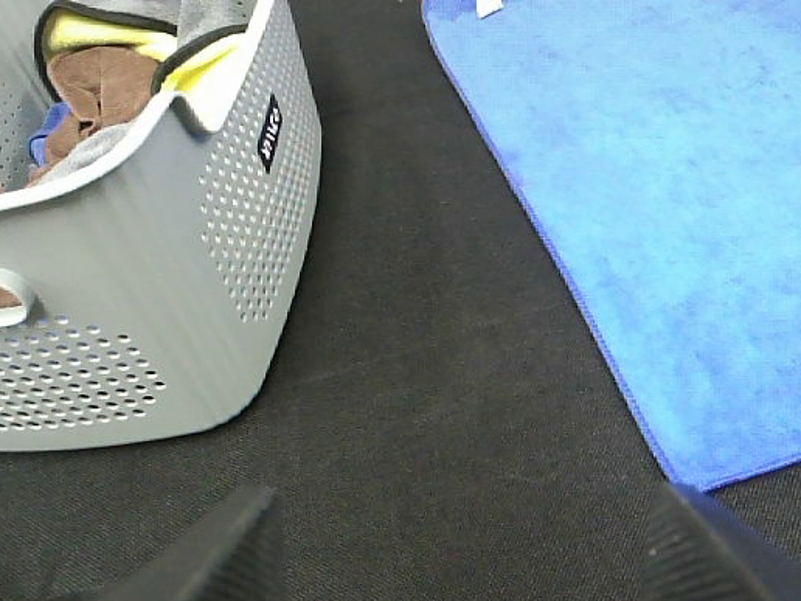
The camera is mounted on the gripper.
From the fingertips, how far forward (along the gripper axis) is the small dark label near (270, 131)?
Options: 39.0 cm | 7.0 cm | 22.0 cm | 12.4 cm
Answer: 39.0 cm
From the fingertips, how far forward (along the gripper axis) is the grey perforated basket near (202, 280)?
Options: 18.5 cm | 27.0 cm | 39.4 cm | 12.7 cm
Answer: 27.0 cm
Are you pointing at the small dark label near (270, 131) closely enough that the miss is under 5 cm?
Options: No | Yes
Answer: No
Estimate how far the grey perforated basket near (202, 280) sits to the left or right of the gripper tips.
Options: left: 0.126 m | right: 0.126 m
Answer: left: 0.126 m
